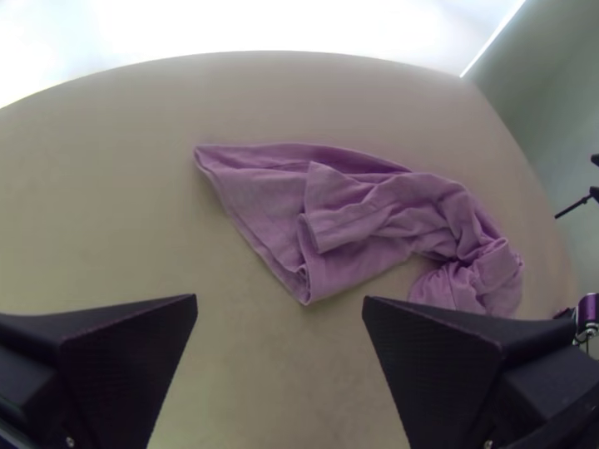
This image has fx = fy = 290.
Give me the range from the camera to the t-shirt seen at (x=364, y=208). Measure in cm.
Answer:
30.6cm.
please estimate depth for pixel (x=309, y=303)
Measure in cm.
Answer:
26.6cm.
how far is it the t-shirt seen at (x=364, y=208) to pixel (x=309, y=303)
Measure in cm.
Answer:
11.8cm.
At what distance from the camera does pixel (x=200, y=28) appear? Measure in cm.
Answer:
51.7cm.
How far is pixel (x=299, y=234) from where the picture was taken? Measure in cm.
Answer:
28.9cm.
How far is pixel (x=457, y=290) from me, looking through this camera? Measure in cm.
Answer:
28.3cm.
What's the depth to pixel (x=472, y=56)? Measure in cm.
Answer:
84.9cm.
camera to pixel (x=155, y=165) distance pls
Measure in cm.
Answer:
28.0cm.
